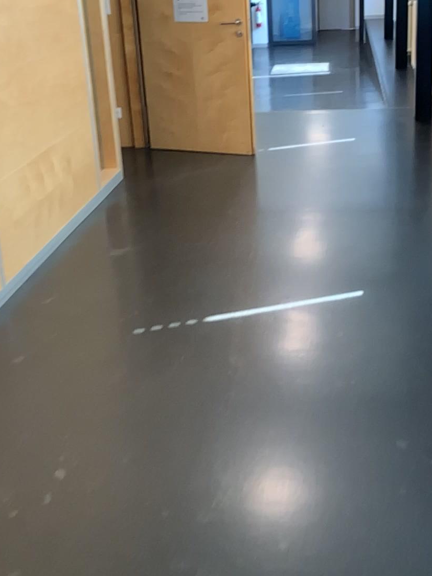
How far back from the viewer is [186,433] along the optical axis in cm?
295

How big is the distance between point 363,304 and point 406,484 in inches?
52.1

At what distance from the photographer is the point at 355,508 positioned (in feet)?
8.23

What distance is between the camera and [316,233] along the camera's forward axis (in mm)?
4670

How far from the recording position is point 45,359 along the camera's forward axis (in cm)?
352

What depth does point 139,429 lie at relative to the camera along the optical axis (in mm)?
2995

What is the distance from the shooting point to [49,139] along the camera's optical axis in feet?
15.4

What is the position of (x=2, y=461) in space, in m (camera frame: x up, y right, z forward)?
(-0.56, -0.69, 2.86)

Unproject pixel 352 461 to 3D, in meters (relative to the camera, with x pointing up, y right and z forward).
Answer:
(-0.55, 0.44, 2.72)

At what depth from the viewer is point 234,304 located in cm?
390

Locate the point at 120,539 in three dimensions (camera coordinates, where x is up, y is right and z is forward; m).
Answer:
(-0.71, -0.27, 2.47)

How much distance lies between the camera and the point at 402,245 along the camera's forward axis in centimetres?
441

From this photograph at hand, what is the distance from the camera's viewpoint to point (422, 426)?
2.87 m
